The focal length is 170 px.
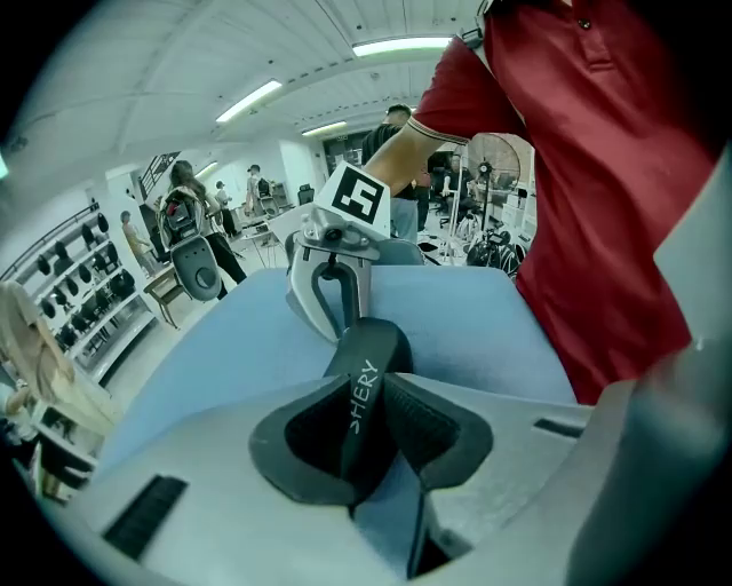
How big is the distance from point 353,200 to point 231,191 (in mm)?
5689

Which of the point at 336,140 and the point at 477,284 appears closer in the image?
the point at 477,284

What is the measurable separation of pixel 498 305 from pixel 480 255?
155.5cm

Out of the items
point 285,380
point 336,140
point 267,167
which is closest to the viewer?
point 285,380

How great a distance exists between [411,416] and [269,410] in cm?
6.5

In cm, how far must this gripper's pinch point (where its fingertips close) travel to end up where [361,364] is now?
1.4

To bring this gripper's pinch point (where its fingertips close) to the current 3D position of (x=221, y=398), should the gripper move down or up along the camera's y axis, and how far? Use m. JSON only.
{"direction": "down", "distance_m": 0.084}

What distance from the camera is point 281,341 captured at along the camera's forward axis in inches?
9.13

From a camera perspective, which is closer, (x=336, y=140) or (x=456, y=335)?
(x=456, y=335)

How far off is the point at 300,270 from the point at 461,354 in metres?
0.205

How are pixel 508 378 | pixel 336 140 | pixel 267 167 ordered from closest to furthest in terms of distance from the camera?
1. pixel 508 378
2. pixel 267 167
3. pixel 336 140

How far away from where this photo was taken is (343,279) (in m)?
0.220

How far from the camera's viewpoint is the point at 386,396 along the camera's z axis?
95 mm

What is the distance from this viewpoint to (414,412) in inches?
2.79

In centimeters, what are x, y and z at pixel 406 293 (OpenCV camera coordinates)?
(6.5, 0.6, 28.8)

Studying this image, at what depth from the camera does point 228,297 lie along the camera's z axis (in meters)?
0.353

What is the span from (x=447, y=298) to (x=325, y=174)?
19.689ft

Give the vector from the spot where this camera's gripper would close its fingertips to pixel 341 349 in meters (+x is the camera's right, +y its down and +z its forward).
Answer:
(-0.029, -0.007, 0.019)

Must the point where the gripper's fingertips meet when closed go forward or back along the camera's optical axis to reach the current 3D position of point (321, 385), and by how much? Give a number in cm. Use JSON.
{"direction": "back", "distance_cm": 2.9}

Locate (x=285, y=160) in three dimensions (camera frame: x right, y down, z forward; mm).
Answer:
(-2101, -3280, 3535)

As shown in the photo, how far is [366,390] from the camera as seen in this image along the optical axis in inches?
4.02

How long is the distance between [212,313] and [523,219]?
282.8 centimetres

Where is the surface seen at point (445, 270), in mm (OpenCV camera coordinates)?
(152, -38, 324)

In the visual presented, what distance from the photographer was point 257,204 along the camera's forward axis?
362.1cm

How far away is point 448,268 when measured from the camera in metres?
0.329

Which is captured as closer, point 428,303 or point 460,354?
point 460,354

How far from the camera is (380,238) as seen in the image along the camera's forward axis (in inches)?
8.36
